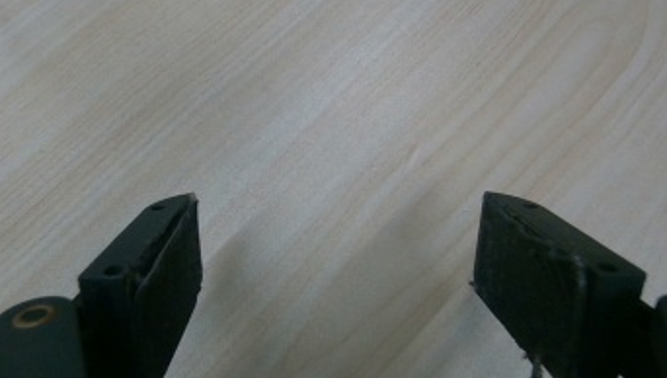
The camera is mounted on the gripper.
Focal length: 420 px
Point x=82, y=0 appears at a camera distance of 14.0 cm.
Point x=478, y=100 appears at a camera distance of 13.4 cm.
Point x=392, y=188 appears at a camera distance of 12.3 cm.
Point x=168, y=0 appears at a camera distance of 14.1 cm.
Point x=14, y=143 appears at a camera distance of 12.2 cm.
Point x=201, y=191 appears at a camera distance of 12.0 cm.
